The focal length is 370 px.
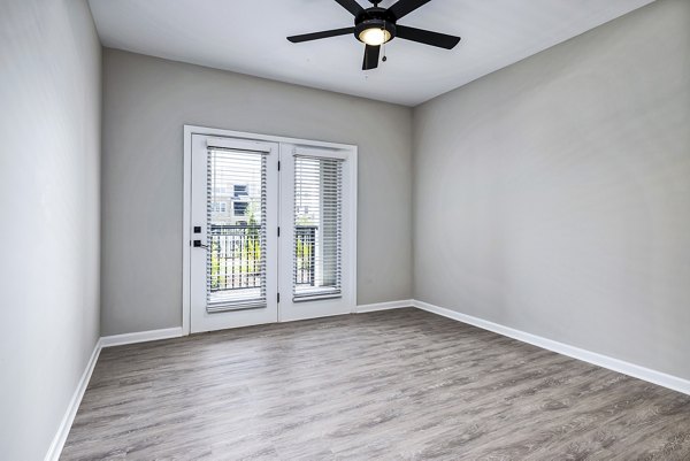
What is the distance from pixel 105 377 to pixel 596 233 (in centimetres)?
419

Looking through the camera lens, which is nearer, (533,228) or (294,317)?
(533,228)

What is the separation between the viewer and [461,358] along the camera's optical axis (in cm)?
331

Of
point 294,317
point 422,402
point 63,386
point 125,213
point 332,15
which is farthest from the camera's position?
point 294,317

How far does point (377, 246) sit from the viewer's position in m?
5.10

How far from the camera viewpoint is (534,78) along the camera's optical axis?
3.68 meters

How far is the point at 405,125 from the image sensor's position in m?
5.32

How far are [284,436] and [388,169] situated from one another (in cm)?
381

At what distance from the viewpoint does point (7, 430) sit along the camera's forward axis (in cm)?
127

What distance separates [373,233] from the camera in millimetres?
5059

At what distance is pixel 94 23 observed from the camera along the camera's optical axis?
3.14m

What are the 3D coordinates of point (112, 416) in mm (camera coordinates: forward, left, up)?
(2287, 1451, -1160)

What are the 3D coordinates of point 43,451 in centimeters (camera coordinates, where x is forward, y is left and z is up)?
(169, 139, -102)

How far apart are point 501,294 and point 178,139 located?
152 inches

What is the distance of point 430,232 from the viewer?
16.6 feet

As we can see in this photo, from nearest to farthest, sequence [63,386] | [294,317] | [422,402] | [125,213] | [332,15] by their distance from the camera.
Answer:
1. [63,386]
2. [422,402]
3. [332,15]
4. [125,213]
5. [294,317]

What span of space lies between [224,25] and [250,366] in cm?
292

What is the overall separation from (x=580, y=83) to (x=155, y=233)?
429 cm

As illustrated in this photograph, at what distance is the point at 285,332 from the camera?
4.00m

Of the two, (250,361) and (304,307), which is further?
(304,307)

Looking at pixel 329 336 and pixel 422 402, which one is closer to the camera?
pixel 422 402

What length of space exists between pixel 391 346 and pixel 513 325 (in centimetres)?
137

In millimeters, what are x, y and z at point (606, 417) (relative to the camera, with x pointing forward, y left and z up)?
(2297, -1637, -1173)
